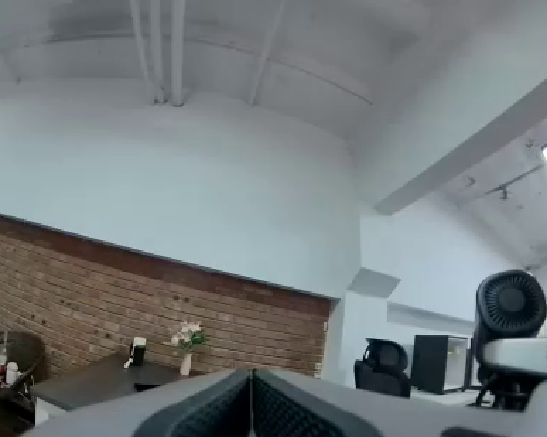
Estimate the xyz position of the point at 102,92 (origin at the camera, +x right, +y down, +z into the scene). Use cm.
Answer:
(-161.7, -134.4, 163.4)

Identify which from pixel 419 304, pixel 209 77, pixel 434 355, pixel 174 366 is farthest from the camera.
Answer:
pixel 209 77

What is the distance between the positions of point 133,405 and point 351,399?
8.3 cm

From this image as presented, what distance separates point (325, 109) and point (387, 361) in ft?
7.062

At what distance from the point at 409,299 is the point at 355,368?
0.840 metres

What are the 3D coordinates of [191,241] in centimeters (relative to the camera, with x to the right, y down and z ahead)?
(-52.9, 13.6, 130.7)

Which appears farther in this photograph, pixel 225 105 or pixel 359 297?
pixel 225 105

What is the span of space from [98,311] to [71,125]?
166.4 centimetres

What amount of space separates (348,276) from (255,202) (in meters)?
0.863

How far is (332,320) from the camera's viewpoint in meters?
1.453

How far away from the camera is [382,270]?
142.6cm

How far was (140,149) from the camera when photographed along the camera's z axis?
4.883 ft

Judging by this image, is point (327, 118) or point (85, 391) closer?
point (85, 391)

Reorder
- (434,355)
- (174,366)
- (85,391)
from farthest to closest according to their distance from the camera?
(434,355) → (174,366) → (85,391)

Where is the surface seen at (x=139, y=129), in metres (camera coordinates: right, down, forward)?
(-1.089, -0.794, 1.564)

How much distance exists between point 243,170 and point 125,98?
1400 mm

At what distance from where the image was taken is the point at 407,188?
4.665 feet

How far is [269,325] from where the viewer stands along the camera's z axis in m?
1.354

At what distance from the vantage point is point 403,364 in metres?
0.848

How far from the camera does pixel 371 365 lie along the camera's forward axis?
971 mm

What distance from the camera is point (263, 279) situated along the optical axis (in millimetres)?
1352

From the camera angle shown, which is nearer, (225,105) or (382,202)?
(382,202)

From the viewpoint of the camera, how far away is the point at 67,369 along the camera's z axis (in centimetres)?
76.5
